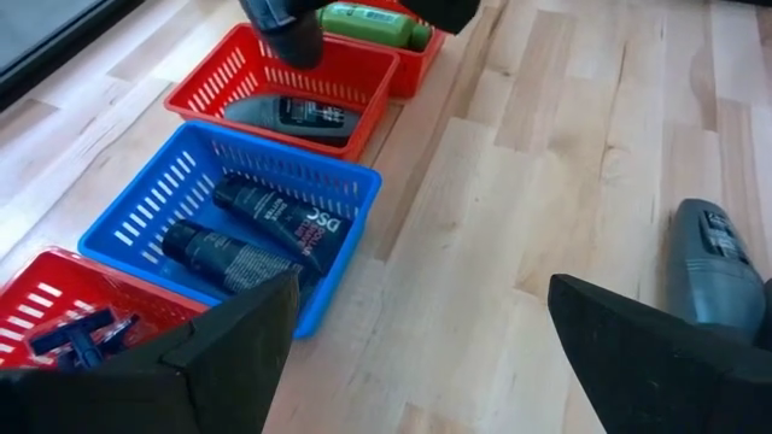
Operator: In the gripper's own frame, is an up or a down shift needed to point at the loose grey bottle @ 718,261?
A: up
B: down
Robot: B
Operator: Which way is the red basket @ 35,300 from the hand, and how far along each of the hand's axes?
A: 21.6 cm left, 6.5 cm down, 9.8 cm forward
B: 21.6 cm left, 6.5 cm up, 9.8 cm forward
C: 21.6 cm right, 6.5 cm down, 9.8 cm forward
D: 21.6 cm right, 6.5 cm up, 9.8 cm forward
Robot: A
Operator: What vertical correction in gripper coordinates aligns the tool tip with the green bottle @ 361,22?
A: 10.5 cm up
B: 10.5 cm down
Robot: A
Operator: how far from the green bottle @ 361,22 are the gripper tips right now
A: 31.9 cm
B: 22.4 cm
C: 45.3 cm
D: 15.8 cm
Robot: A
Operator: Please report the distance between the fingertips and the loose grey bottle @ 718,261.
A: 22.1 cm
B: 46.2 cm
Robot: A
